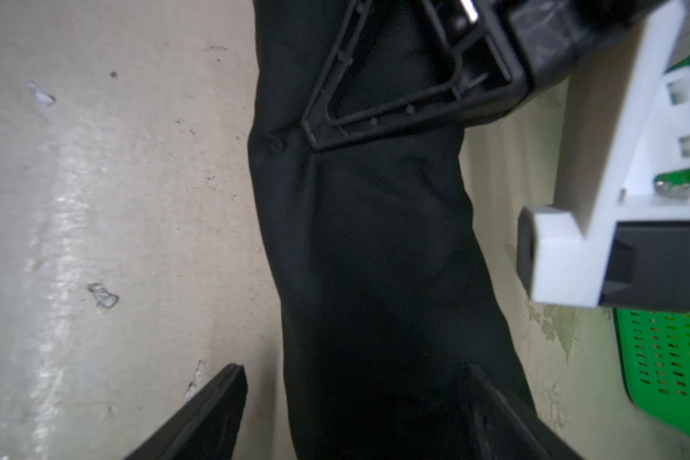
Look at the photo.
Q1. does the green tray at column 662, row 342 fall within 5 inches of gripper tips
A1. no

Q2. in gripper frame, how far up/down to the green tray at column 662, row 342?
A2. down: 4.1 inches

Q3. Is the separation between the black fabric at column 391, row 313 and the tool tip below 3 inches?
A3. yes

